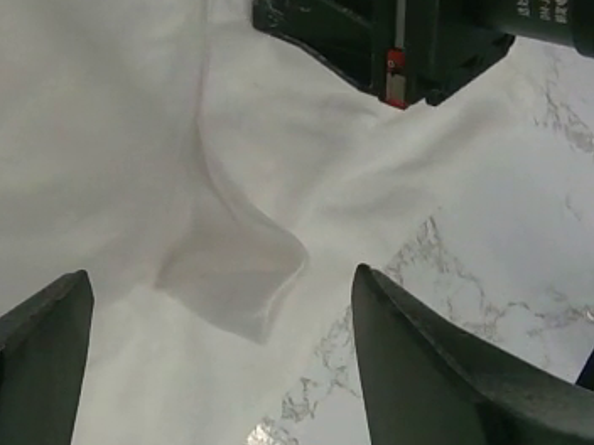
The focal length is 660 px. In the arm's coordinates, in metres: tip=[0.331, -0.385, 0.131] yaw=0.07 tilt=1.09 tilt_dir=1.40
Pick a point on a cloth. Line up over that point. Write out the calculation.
Cloth: at (64, 103)
Where the gripper would land: (91, 295)
Gap right in the image: about -0.014 m
Gap up in the image: about 0.073 m
Image right, in the arm's axes = (cos(yaw), sin(yaw)) = (cos(0.07), sin(0.07)) = (0.998, 0.070)
Image up, in the arm's axes = (-sin(yaw), cos(yaw)) = (-0.070, 0.998)
Move = gap right * image right + gap up * image up = -0.014 * (0.998, 0.070) + 0.073 * (-0.070, 0.998) = (-0.019, 0.072) m
Goal = tip + move = (0.331, -0.385) + (-0.019, 0.072) = (0.312, -0.313) m
Length of the move = sqrt((-0.019)^2 + 0.072^2) = 0.074 m
Already lined up (within 0.02 m)? 0.074 >= 0.02, so no
